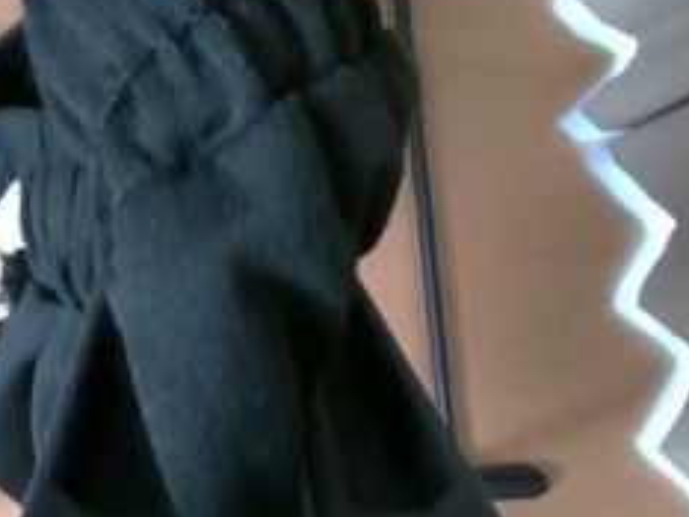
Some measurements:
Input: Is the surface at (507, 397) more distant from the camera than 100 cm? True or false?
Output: true
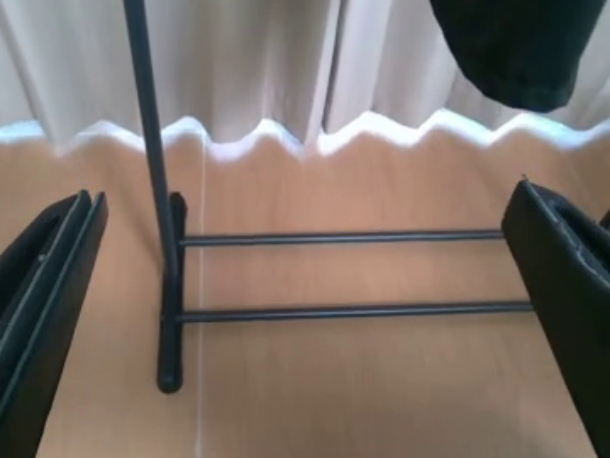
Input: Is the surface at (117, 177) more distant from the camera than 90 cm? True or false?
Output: true
